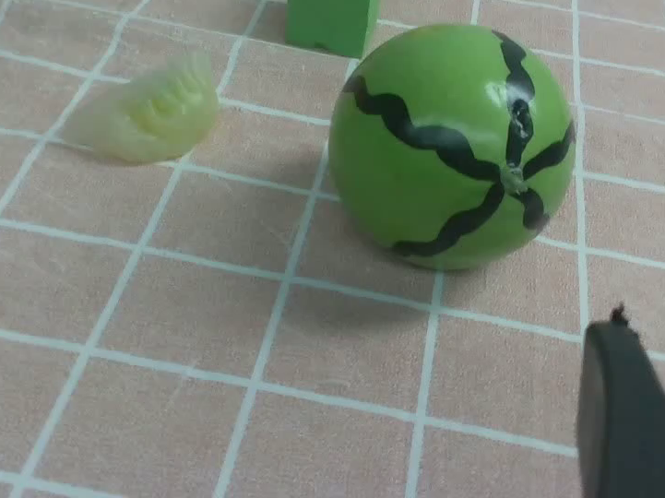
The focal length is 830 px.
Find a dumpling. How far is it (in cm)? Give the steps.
Location: (151, 112)
Edge pixels: (84, 151), (216, 89)
Apparent size = sqrt((216 - 84)^2 + (151 - 89)^2) = 146 px
Actual size: about 5.2 cm
Depth = focal length * actual size / apparent size = 830 * 5.2 / 146 = 29.6 cm
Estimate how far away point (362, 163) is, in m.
0.24
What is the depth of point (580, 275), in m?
0.29
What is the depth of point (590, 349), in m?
0.10
